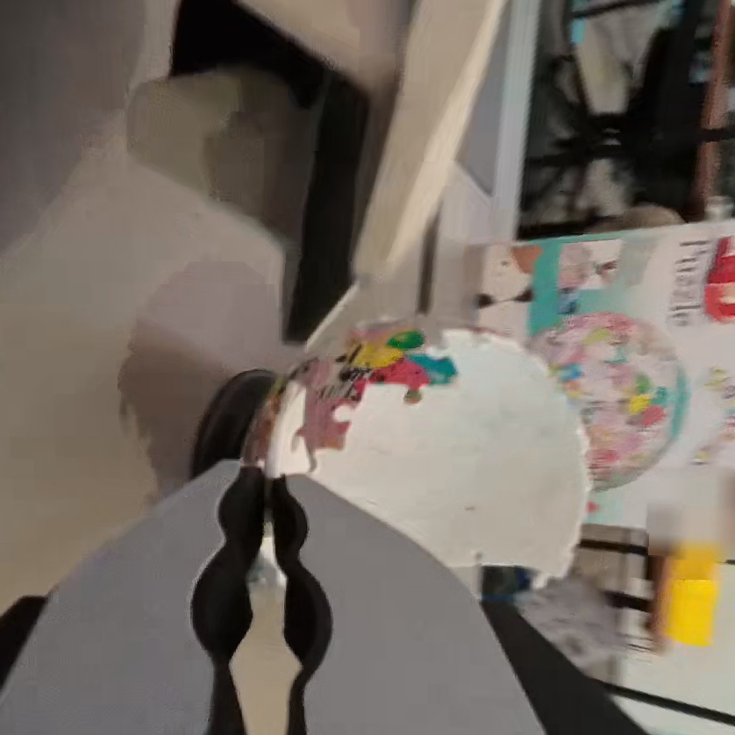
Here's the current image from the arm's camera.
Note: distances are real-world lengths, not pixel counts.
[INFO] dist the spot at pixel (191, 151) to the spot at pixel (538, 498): 18.7 centimetres
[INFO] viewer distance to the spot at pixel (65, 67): 21.9 centimetres
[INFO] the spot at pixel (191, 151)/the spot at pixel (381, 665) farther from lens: the spot at pixel (191, 151)
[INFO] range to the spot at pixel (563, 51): 335.5 centimetres
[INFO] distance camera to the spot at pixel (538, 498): 29.1 centimetres
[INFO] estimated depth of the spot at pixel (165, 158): 18.0 centimetres
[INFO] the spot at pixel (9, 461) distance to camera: 19.0 centimetres
